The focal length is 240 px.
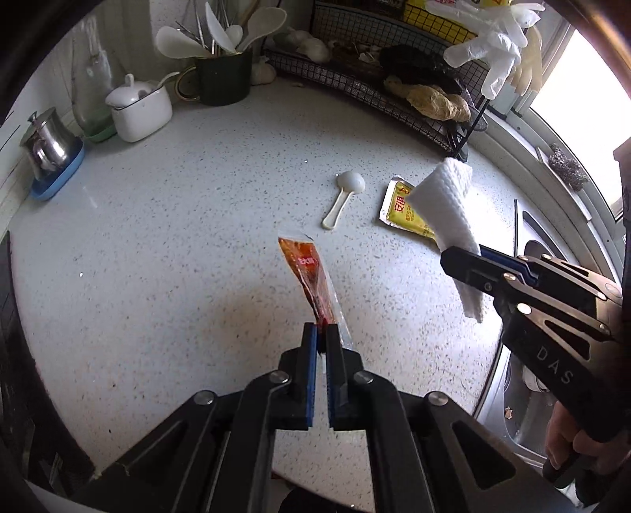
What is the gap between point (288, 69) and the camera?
0.34 m

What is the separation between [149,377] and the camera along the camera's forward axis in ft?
0.46

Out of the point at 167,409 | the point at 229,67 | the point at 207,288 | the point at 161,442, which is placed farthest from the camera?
the point at 229,67

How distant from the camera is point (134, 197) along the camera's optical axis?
21.1 cm

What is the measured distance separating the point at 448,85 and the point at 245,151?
298mm

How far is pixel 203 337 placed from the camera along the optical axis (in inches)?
6.55

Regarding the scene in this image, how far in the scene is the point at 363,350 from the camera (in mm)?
182

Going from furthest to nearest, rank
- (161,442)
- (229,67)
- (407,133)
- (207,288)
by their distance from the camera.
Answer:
1. (407,133)
2. (229,67)
3. (207,288)
4. (161,442)

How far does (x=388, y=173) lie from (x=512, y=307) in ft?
0.78

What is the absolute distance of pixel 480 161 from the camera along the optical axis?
0.33m

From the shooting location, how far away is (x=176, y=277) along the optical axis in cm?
18.4

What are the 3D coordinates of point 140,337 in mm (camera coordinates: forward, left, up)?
(153, 146, -60)

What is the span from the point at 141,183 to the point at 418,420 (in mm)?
326

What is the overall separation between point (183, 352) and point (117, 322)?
0.237ft

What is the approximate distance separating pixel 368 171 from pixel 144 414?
33.9cm

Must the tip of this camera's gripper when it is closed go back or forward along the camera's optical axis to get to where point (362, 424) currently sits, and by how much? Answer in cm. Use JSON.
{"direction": "back", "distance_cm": 6.6}

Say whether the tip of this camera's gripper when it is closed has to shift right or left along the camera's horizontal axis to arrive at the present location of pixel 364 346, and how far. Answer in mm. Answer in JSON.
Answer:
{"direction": "right", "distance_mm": 37}

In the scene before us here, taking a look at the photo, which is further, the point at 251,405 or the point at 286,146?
the point at 286,146

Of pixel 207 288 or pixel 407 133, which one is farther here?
pixel 407 133

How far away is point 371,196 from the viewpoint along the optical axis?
0.850ft

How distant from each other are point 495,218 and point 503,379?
21.5cm

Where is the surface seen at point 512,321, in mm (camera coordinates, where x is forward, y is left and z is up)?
(82, -88, -26)

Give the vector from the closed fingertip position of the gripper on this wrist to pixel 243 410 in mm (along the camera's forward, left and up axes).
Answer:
(-70, 22, -8)

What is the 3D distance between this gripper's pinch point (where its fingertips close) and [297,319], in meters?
0.06

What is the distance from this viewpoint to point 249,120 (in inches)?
11.47

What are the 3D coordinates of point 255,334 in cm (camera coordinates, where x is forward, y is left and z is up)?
(17.8, 4.9, -5.4)
